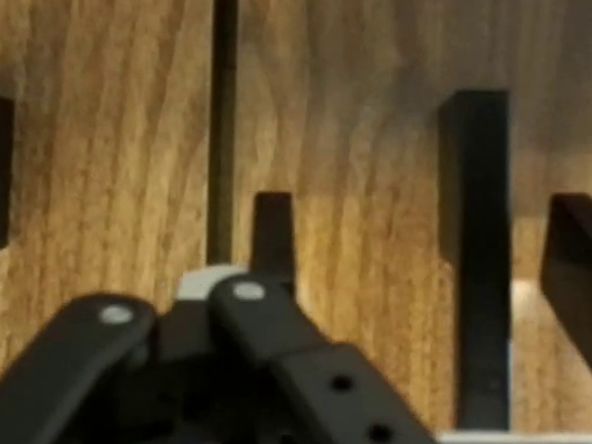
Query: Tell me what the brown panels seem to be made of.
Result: They seem to be made of wood, or a material with a wood-grain finish.
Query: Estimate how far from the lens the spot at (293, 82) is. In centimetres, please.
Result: 18.4 cm.
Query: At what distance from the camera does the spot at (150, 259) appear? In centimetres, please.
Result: 18.3 cm.
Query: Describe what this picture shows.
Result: A dark gripper reaches in from the bottom of the view toward brown wood-grain panels fitted with black bars that look like handles, with a dark vertical gap between the panels.
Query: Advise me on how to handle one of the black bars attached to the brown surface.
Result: Close the gripper fingers around opposite sides of the bar and pull gently and steadily, stopping if it resists.
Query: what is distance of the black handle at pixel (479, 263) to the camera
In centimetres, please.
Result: 15.1 cm.
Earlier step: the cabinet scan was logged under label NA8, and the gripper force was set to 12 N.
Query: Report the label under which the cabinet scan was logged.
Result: The cabinet scan was logged under label NA8.
